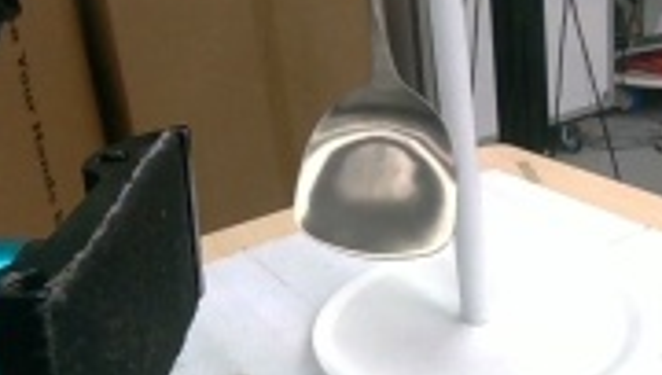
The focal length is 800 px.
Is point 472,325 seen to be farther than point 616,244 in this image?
No

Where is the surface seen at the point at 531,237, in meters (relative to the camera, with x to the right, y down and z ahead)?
(0.159, 0.039, 0.627)

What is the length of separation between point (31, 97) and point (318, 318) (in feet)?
4.226

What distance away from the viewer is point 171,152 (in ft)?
0.323

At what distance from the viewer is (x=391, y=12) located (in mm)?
2492

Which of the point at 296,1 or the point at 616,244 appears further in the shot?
the point at 296,1

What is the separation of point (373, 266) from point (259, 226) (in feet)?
0.646

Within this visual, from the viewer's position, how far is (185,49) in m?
1.939

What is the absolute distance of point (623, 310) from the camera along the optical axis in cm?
48.8

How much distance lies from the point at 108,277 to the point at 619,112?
3.280 metres

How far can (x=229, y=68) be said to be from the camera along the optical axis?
2.011 meters

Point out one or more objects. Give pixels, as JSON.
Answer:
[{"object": "ladle bowl", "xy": [376, 178]}]

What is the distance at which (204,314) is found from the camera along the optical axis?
0.585m

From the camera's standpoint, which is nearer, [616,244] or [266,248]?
[616,244]

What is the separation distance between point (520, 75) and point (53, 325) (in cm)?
162.1

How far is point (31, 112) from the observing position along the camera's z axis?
5.402ft

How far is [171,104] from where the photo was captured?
1.928 metres

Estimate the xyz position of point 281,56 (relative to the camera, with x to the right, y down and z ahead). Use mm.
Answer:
(-126, -343, 2086)
